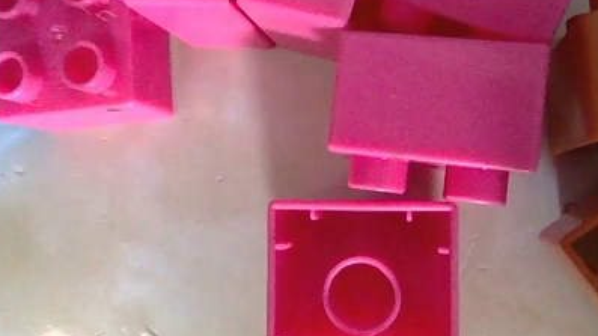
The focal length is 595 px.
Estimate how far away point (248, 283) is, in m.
0.12
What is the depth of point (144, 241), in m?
0.13
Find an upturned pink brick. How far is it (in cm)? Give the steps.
Pixel: (361, 300)
Edges: (269, 301), (457, 301)
Span in the image = 457 - 269 = 188 px
Physical span: about 3.1 cm
Depth = focal length * physical span / span in the image = 595 * 3.1 / 188 = 9.8 cm
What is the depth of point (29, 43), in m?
0.12
